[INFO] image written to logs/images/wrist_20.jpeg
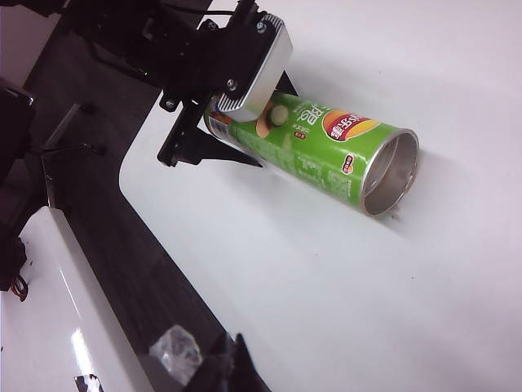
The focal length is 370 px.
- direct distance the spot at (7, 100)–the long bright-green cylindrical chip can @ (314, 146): 268.0cm
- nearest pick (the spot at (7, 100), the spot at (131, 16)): the spot at (131, 16)
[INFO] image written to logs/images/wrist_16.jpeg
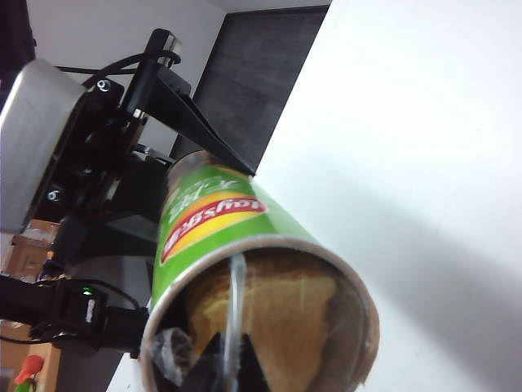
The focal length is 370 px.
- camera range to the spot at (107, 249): 22.9cm
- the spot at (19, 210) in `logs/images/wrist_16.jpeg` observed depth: 15.7cm
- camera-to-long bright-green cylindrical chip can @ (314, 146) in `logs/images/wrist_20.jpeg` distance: 27.7cm
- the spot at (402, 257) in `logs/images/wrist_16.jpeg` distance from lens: 32.4cm
